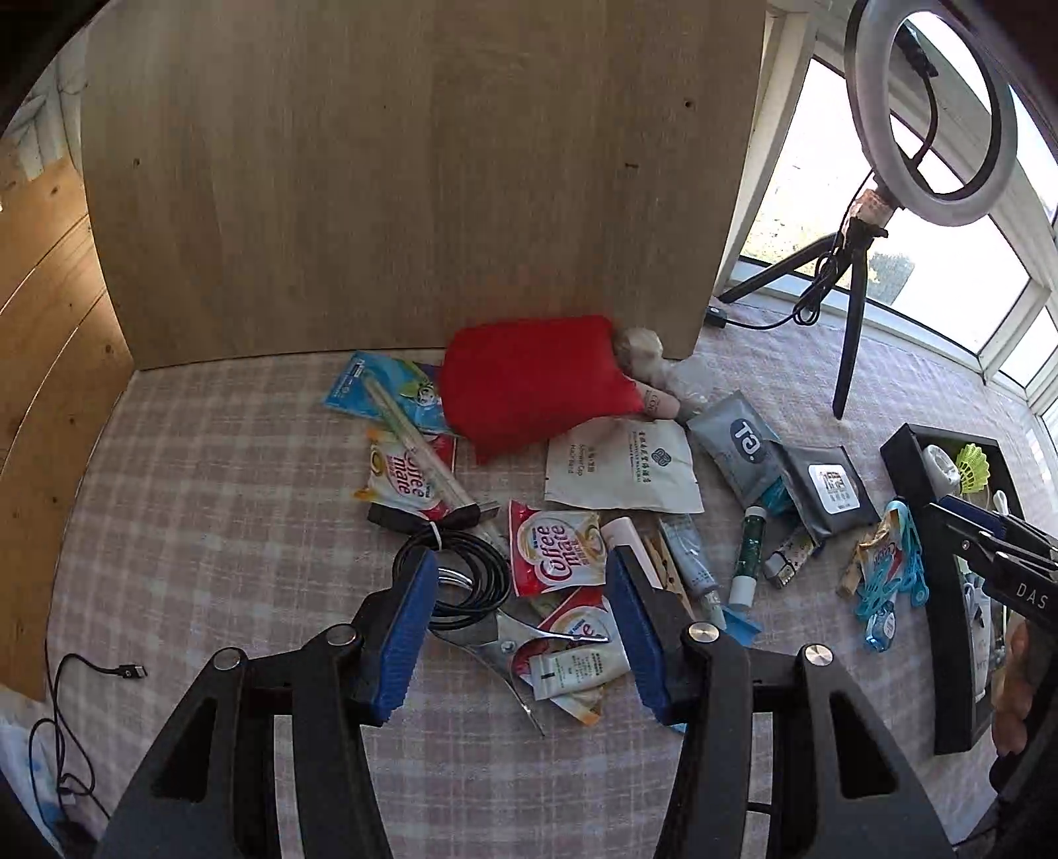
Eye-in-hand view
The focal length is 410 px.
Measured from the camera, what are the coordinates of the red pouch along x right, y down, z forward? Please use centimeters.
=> (0.7, -3.6, 24.1)
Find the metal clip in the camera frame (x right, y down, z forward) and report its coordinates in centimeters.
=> (-0.7, 9.5, 18.0)
